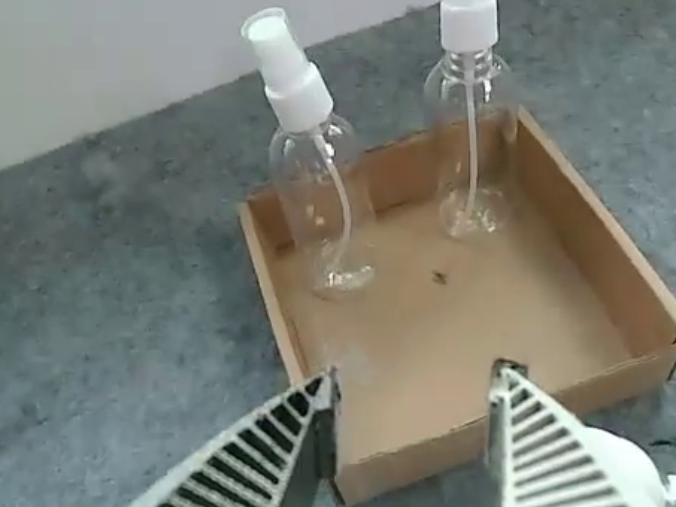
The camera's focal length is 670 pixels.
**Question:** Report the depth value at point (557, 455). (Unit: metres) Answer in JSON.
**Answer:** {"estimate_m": 0.098}

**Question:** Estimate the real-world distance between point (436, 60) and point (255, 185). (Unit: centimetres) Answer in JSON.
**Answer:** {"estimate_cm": 13.5}

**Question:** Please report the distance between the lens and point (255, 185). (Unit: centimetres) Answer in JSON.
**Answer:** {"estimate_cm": 37.7}

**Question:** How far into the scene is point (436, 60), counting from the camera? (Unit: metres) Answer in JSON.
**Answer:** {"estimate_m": 0.409}

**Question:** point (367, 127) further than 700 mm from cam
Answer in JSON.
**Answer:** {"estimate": false}

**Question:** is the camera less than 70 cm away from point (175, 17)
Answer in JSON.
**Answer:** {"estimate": true}

